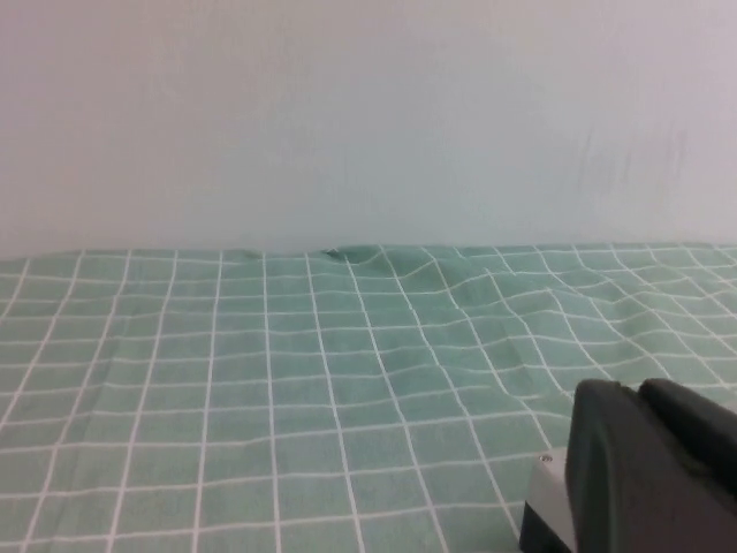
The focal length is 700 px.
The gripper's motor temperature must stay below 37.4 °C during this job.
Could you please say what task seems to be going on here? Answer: A gripper seems to be working over a cloth-covered surface, though the exact task isn't clear.
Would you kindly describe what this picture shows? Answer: A green cloth with a grid of pale lines lies in front of a plain light wall, with dark rounded shapes and a pale, angular piece at the lower right.
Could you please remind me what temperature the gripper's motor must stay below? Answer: 37.4 °C
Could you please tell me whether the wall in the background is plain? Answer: Yes, the wall is plain.
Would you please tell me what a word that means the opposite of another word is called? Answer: An antonym
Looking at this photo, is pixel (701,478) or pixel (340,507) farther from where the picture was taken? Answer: Pixel (340,507).
